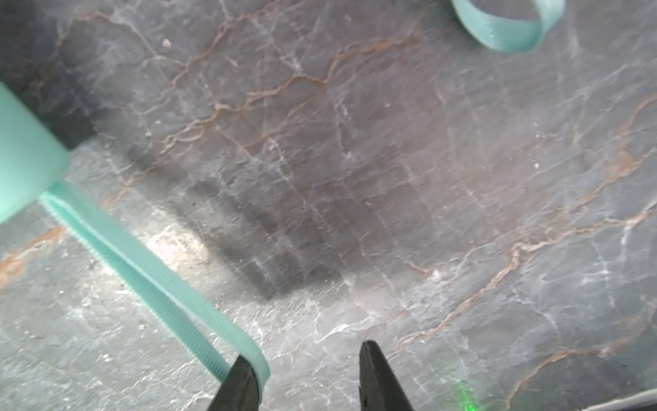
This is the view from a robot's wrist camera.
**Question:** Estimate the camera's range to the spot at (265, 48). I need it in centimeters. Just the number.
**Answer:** 8.8

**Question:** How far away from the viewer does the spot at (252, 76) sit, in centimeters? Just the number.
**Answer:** 9.0

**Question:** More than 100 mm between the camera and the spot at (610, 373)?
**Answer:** Yes

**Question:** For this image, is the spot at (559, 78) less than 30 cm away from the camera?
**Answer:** Yes

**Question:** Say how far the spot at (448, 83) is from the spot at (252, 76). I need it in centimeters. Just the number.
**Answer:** 6.3

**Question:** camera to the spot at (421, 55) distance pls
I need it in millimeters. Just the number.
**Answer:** 97

